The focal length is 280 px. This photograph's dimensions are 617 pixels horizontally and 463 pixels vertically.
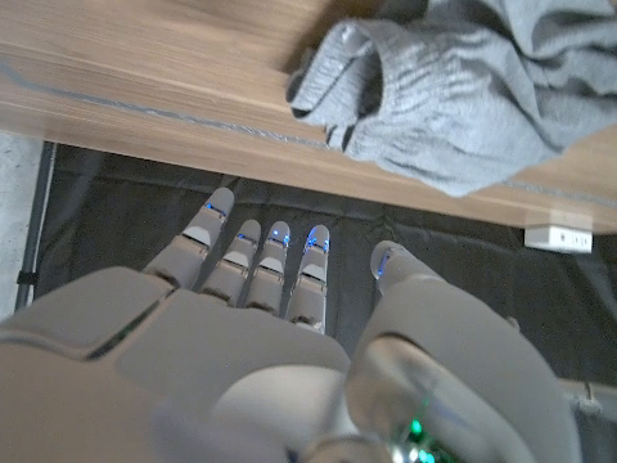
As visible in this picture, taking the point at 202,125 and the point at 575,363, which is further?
the point at 575,363

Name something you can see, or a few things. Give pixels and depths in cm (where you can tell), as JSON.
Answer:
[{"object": "power strip", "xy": [559, 238], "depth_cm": 82.5}, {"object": "shorts", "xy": [483, 90]}]

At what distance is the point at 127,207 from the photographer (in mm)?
598

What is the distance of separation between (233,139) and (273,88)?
166 millimetres

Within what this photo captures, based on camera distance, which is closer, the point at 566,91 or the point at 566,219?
the point at 566,91

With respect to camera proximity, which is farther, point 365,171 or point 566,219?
point 566,219

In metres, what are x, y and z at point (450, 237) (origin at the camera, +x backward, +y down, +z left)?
(-0.799, 0.015, -0.376)

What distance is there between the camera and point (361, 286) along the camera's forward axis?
715 mm

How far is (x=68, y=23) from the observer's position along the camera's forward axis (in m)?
0.245

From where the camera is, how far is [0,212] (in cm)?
53.0

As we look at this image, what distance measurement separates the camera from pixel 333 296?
69.2cm

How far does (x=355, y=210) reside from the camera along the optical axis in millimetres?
732

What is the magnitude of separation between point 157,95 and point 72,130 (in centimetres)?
27.0

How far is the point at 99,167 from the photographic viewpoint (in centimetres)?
59.0

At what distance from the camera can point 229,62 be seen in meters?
0.279

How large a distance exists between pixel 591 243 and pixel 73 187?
1.400 metres

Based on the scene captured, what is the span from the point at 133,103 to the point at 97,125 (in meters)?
0.138

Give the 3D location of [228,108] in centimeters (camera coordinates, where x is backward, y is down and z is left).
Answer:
(-36.5, -14.7, 10.6)
